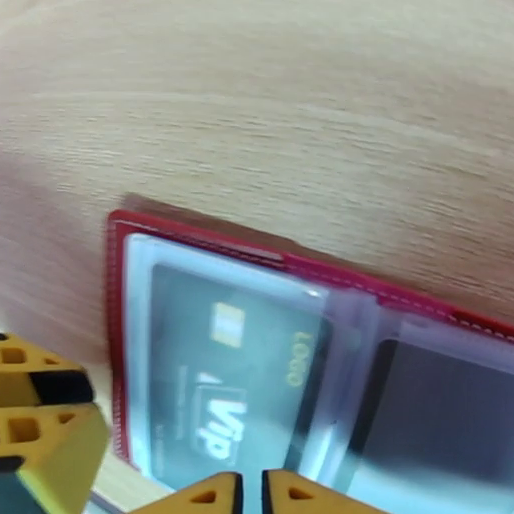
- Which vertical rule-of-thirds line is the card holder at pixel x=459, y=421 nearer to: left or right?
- Right
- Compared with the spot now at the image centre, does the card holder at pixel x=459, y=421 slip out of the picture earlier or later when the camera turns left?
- Earlier
